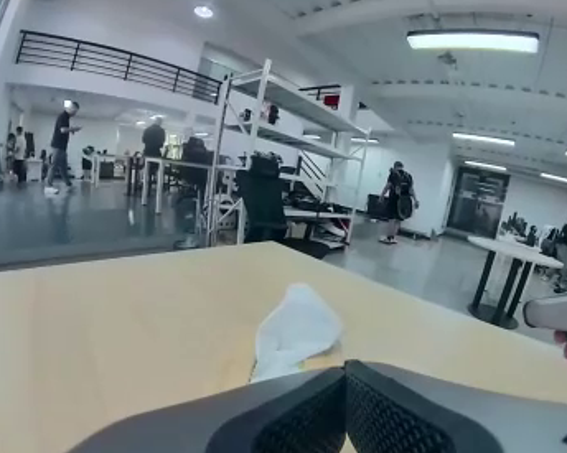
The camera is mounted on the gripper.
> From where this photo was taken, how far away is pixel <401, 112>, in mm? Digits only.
4311
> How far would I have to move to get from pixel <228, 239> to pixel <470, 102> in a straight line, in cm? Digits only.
400.9
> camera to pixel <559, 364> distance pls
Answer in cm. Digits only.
24.2
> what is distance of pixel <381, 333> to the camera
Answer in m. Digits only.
0.386
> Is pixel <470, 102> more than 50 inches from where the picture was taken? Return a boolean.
True
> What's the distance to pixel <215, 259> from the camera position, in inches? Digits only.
25.7
